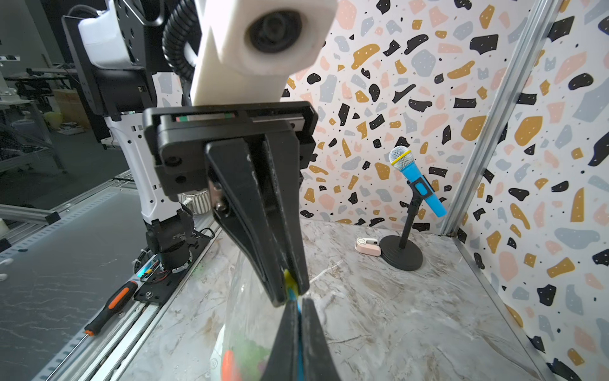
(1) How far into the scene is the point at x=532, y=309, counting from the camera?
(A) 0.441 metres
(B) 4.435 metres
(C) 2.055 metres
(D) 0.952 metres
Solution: (A)
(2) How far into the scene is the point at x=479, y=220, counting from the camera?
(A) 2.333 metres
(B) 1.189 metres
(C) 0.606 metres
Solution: (C)
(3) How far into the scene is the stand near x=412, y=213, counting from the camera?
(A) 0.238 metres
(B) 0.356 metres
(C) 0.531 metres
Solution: (C)
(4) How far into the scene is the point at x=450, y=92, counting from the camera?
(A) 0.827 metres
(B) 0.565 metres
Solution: (B)
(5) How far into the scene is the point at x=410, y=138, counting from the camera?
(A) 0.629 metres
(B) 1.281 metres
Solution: (A)
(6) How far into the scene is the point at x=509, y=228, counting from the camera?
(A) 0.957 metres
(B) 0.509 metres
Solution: (B)
